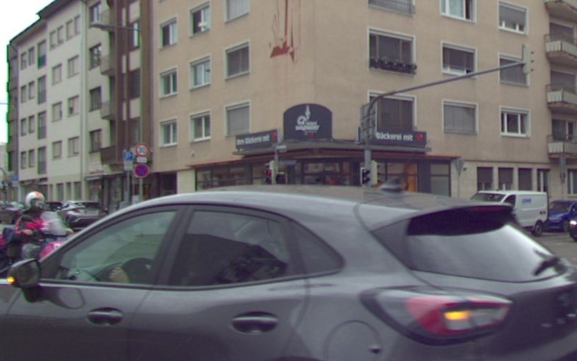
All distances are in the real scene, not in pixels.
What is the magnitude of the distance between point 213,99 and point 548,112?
1827 centimetres

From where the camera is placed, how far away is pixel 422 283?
2.83m

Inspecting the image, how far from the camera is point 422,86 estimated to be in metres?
33.0

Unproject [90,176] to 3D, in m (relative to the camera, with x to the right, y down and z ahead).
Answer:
(-13.60, -0.31, 52.89)

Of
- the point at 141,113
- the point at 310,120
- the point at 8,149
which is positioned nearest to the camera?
the point at 310,120

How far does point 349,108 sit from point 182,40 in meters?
13.5

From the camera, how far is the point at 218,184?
3676 centimetres

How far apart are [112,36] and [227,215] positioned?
17.6m

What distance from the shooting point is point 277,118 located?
104ft

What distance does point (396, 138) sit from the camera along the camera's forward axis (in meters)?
32.2

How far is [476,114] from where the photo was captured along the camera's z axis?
115ft

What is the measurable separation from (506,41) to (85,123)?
31154 millimetres

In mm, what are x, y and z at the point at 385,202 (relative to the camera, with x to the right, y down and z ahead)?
(4358, 995, 31541)

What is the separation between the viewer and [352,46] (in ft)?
101

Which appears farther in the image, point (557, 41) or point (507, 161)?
point (557, 41)

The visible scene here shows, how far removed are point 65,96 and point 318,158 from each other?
3398cm

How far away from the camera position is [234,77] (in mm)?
35490

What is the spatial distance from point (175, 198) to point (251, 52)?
10890 millimetres

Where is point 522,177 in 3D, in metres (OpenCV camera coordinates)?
(12.69, -0.16, 36.83)

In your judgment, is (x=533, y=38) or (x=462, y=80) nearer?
(x=462, y=80)

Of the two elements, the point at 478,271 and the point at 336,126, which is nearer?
the point at 478,271

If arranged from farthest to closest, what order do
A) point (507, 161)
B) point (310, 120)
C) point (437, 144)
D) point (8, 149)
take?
point (8, 149), point (507, 161), point (437, 144), point (310, 120)

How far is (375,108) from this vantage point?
3142cm
